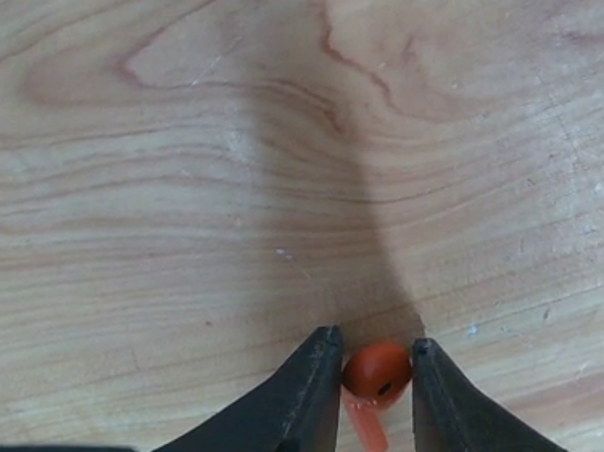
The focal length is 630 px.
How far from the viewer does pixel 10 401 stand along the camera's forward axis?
163mm

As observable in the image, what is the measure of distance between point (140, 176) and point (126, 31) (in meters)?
0.029

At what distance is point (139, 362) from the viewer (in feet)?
0.512

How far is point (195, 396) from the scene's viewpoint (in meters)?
0.158

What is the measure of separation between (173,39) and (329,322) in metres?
0.070

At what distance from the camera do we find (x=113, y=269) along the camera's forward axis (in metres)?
0.148

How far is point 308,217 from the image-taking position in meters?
0.140

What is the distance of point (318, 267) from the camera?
0.471 feet

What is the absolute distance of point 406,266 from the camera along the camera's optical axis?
142 millimetres

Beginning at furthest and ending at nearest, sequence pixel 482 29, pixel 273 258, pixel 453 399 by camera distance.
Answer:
pixel 273 258, pixel 482 29, pixel 453 399

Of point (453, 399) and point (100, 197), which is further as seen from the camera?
point (100, 197)

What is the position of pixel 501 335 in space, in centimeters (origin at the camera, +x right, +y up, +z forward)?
(4.8, -2.6, 14.6)

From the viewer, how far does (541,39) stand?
123 mm

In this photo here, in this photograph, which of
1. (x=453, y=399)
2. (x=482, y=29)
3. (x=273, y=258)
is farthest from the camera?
(x=273, y=258)

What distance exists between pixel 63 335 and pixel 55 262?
1.9 cm

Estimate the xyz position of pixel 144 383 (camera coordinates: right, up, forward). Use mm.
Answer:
(-39, -39, 158)

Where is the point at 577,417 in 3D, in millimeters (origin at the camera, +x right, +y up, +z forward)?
(71, -49, 153)

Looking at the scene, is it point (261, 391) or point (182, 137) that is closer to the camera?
point (261, 391)

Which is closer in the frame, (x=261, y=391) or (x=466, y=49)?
(x=261, y=391)

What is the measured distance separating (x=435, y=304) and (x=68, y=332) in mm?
87

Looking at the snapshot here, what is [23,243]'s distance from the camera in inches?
5.79

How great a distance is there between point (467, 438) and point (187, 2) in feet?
0.313

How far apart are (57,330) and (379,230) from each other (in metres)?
0.080
